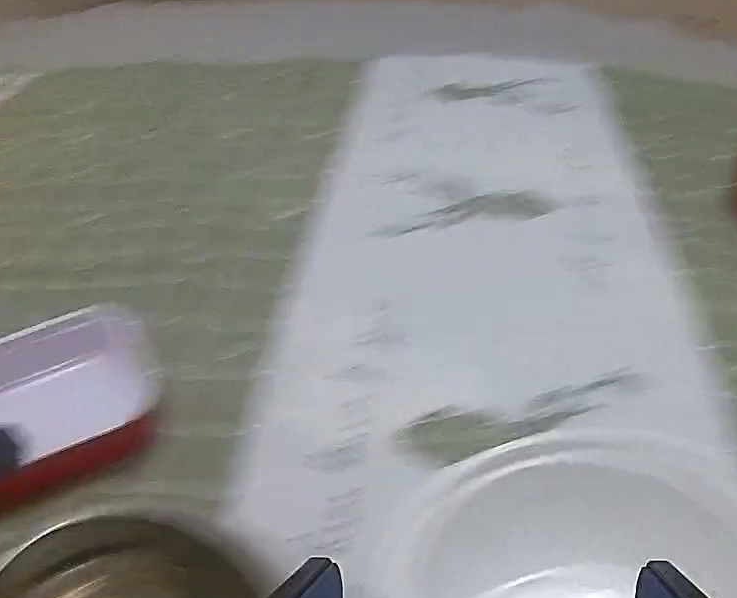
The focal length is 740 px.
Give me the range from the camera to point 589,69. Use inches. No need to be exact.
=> 39 in
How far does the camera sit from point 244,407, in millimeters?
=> 437 mm
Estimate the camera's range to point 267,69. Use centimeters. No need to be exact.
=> 98 cm
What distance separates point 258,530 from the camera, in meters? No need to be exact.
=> 0.36 m
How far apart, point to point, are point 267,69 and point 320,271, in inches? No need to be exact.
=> 21 in
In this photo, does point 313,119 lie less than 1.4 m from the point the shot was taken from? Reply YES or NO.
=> YES
